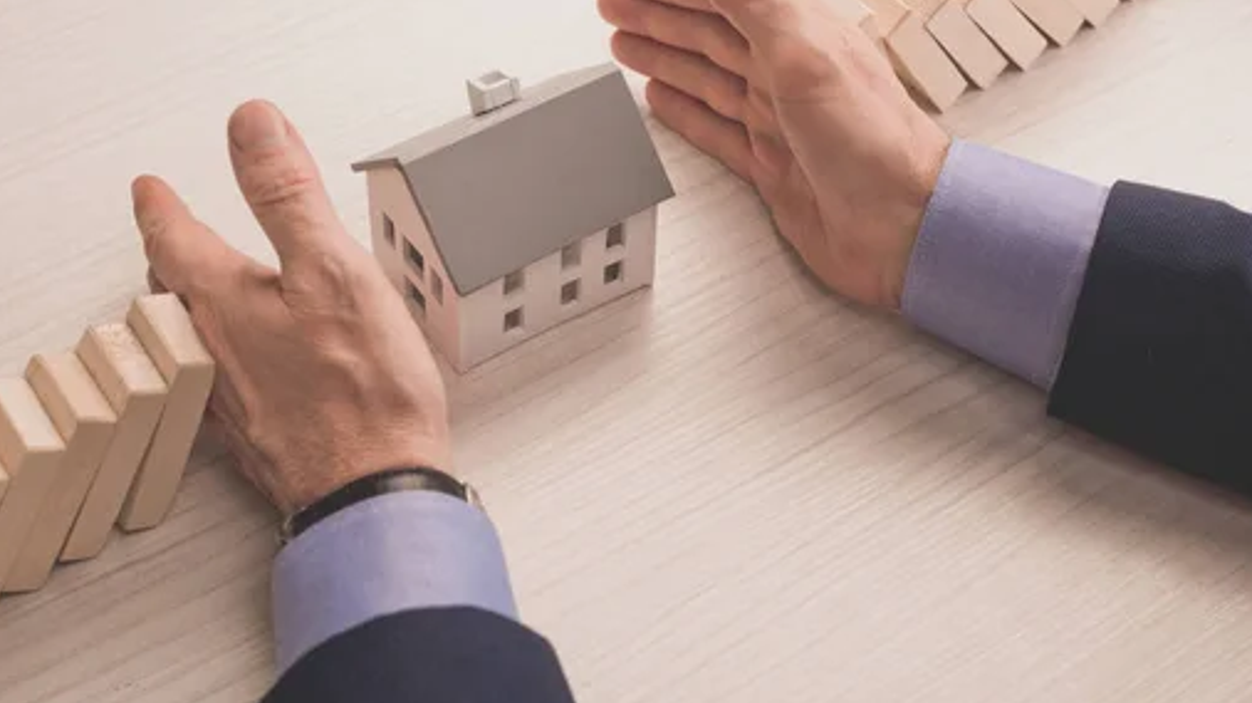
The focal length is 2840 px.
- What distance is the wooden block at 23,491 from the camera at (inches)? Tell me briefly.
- Estimated at 35.8 inches.
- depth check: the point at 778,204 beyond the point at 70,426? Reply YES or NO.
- YES
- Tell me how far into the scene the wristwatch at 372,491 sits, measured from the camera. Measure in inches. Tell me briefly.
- Roughly 35.8 inches from the viewpoint.
